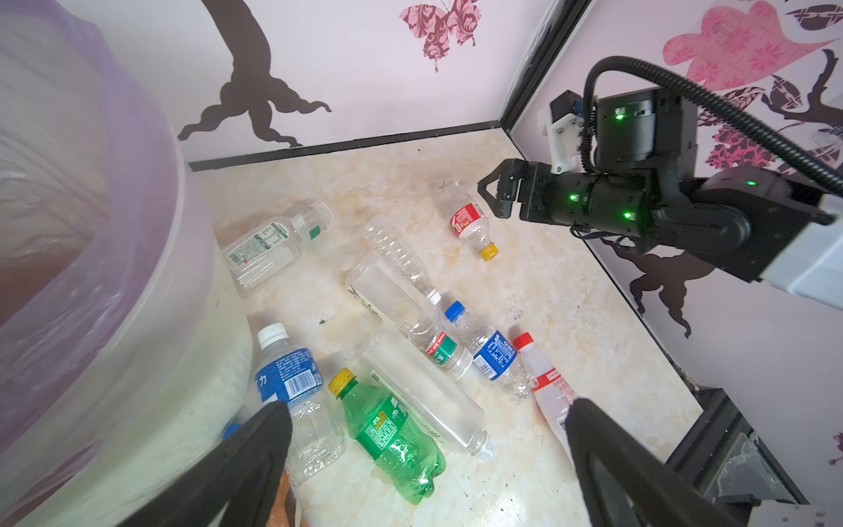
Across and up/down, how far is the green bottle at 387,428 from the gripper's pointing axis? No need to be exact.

It's 4cm to the left and 23cm down in the gripper's frame.

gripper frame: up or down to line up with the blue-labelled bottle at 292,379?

You'd move down.

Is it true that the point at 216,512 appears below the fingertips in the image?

Yes.

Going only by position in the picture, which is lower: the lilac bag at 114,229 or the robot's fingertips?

The robot's fingertips are lower in the picture.

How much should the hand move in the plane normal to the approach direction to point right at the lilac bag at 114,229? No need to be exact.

The in-plane displacement from the gripper axis to the lilac bag at 114,229 amounts to 13cm to the left and 4cm up.

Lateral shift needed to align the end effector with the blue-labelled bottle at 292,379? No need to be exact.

14cm to the left or so.

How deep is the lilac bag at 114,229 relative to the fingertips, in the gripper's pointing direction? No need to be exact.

Roughly 5cm ahead of the tips.

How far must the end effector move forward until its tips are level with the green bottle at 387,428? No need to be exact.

15cm.

